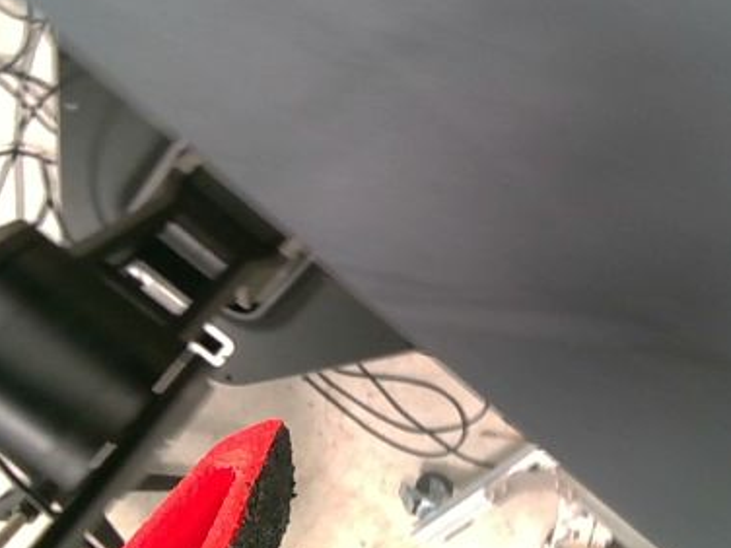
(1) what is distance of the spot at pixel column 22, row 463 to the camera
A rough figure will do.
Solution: ~50 centimeters
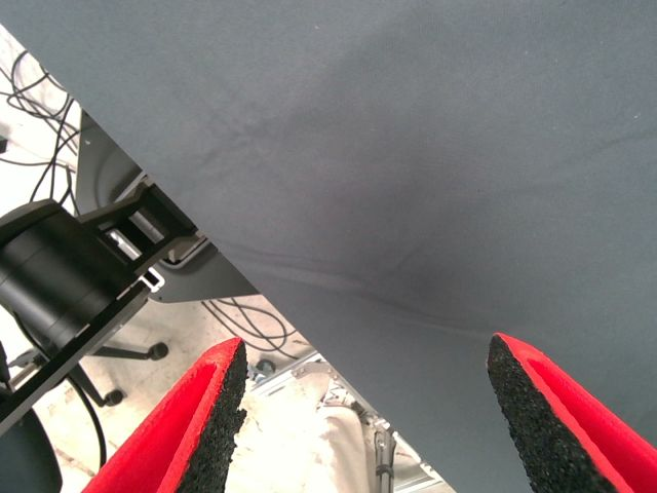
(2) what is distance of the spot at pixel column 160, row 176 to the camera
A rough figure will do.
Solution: ~23 centimeters
